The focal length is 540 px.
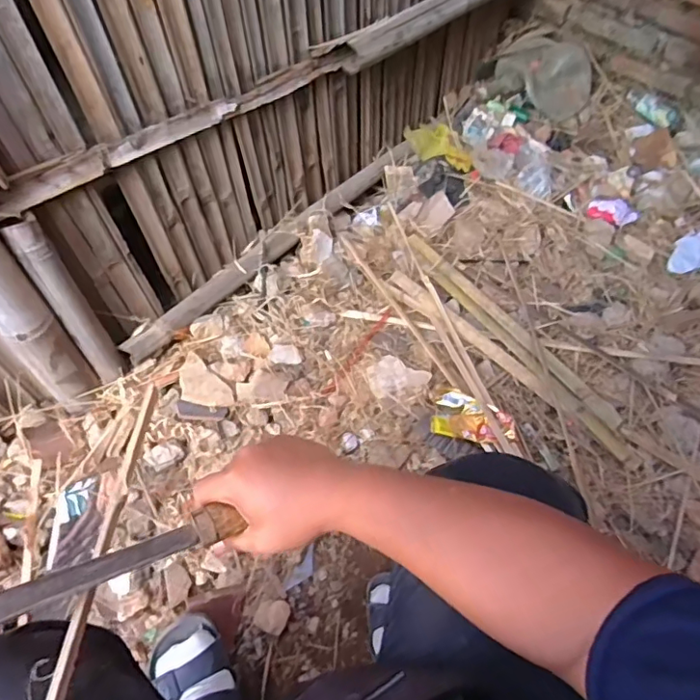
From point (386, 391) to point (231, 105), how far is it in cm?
54.8

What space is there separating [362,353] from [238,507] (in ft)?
2.04

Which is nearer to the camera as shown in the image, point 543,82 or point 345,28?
point 345,28

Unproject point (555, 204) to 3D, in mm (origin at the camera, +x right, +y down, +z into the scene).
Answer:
(474, -333, 1259)

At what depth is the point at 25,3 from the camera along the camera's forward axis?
2.141 ft

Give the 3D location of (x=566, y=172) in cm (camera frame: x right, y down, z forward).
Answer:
(51.4, -42.1, 129.9)

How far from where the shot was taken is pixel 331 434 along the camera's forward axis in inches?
37.13

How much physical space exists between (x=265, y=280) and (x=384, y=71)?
0.54m

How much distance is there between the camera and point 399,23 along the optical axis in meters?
1.09

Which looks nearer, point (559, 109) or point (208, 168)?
point (208, 168)

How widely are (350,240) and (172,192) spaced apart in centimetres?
39.7

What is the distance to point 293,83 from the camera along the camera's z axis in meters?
1.00

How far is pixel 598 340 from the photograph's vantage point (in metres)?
1.02

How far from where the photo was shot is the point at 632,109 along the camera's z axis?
4.648ft

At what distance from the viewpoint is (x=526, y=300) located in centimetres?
107.0

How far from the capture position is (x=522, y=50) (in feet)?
4.87

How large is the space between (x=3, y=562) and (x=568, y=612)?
784 millimetres

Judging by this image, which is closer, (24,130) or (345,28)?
(24,130)

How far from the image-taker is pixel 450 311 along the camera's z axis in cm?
106.2

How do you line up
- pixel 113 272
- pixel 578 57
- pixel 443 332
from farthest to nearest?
pixel 578 57 → pixel 443 332 → pixel 113 272

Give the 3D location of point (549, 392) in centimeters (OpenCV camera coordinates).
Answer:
(35.5, 7.7, 96.5)

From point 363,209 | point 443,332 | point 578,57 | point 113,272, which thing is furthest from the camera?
point 578,57

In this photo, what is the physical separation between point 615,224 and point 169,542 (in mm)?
1136
